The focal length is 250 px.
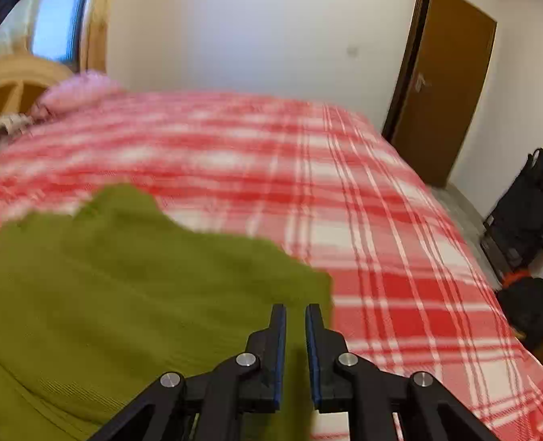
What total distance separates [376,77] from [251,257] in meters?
2.130

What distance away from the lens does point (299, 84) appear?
5.850 ft

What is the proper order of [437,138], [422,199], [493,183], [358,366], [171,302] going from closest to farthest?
[358,366] < [171,302] < [422,199] < [493,183] < [437,138]

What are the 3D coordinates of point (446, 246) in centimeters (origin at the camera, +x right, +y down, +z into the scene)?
(21.3, 2.6, 24.7)

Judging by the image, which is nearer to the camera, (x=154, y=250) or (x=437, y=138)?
(x=154, y=250)

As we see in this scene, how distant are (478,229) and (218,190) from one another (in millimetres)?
2231

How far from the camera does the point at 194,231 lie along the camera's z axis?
21.0 cm

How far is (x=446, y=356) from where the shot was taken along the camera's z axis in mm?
132

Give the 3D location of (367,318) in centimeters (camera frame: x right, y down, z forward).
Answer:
(7.1, 7.2, 16.3)

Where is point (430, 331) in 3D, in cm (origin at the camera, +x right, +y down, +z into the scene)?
(12.5, 8.6, 15.2)

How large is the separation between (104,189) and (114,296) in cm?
13.8

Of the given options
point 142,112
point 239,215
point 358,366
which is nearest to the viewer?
point 358,366

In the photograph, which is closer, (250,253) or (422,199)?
(250,253)

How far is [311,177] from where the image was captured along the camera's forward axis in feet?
1.128

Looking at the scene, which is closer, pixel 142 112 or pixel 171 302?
pixel 171 302

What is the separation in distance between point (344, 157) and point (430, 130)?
1.970 m

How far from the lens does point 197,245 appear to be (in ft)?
0.637

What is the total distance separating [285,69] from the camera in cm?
172.1

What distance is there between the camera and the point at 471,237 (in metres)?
1.471

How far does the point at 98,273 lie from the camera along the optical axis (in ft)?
0.489

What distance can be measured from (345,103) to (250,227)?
1.987 meters

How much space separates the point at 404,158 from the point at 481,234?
96.6cm

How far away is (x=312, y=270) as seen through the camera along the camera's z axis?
168mm
